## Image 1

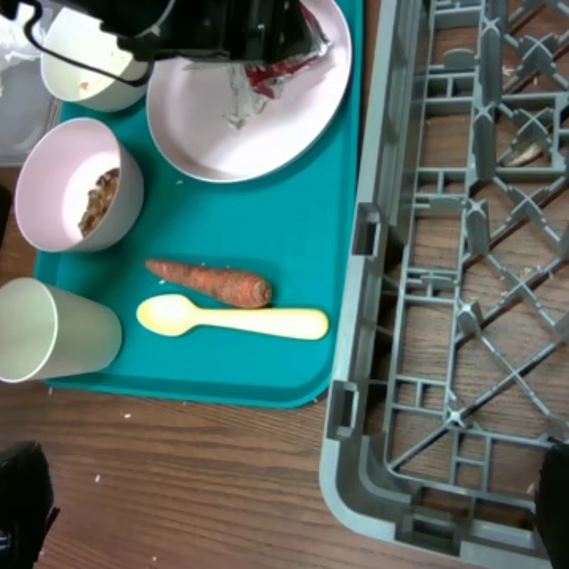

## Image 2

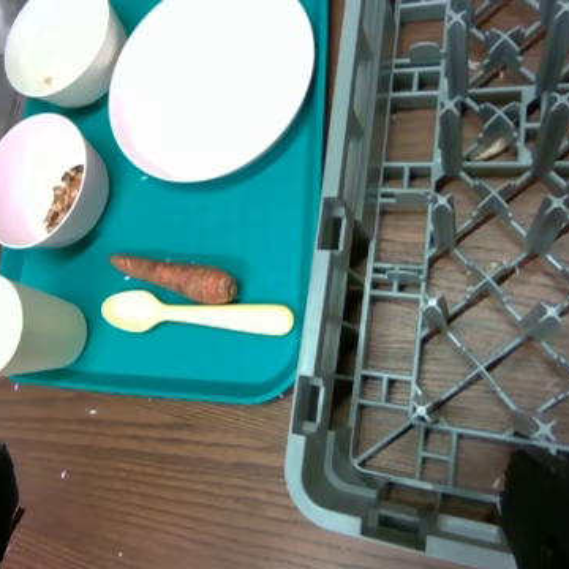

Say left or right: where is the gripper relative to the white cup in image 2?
Right
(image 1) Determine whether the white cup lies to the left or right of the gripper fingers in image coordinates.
Left
